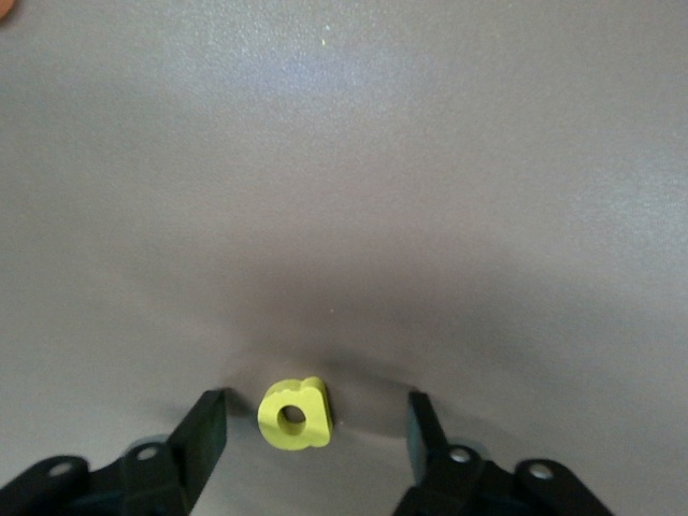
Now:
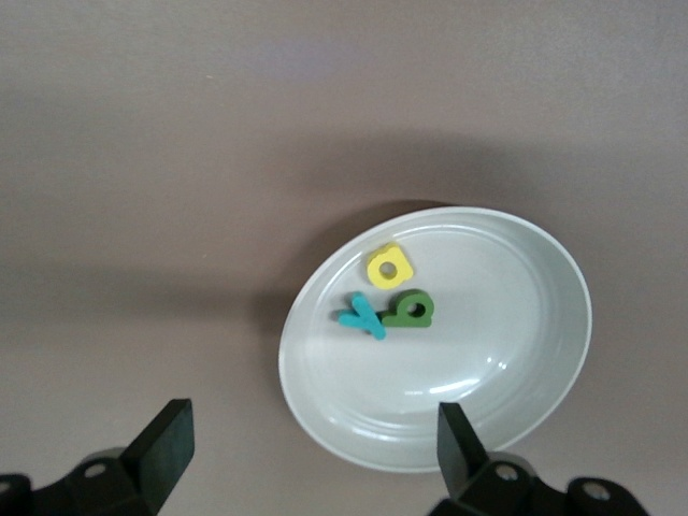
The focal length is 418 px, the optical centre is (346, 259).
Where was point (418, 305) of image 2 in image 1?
out of view
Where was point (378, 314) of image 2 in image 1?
out of view
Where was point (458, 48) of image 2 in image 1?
out of view
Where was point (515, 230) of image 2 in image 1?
out of view
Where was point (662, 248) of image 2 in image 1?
out of view
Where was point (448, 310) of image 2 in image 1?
out of view
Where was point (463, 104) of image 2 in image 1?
out of view
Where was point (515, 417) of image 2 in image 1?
out of view
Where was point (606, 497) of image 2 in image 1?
on the gripper
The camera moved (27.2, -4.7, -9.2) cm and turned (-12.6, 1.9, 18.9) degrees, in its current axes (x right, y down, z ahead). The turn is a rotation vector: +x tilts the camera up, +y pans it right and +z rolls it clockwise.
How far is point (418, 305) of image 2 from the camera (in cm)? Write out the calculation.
Match in image 1: out of view, so can't triangulate
Depth: about 26.5 cm
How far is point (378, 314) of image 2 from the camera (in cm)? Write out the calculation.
Match in image 1: out of view, so can't triangulate
Depth: about 26.4 cm
